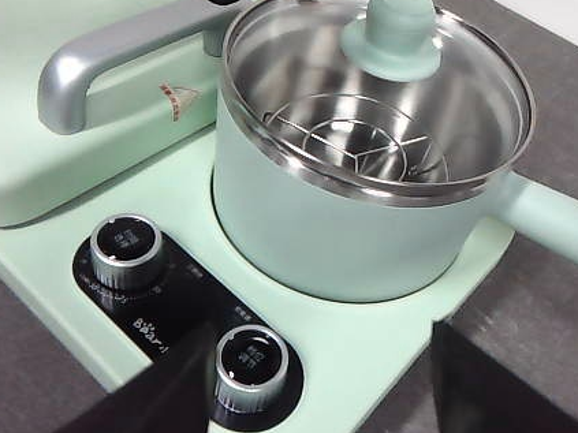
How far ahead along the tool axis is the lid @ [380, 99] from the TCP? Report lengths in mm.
Something like 263 mm.
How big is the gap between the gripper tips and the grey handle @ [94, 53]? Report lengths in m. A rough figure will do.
0.23 m away.
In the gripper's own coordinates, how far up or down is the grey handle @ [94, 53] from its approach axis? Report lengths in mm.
Move the gripper 27 mm up.
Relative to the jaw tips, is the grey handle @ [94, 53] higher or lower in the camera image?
In the camera image, the grey handle @ [94, 53] appears higher than the jaw tips.
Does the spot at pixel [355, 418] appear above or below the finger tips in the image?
The spot at pixel [355, 418] appears below the finger tips in the image.
